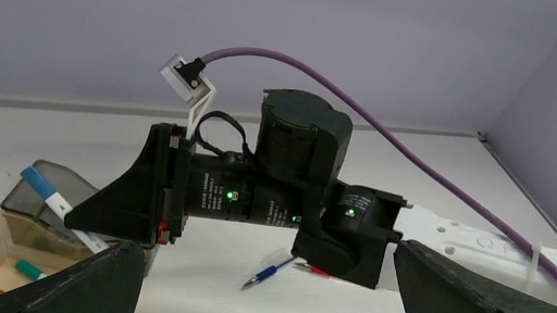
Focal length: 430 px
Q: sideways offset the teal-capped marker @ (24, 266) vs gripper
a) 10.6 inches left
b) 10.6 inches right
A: a) 10.6 inches left
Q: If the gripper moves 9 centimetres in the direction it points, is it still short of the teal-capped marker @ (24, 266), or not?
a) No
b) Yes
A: b) Yes
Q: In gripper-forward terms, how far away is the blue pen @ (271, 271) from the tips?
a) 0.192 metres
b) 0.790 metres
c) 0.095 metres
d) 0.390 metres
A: a) 0.192 metres
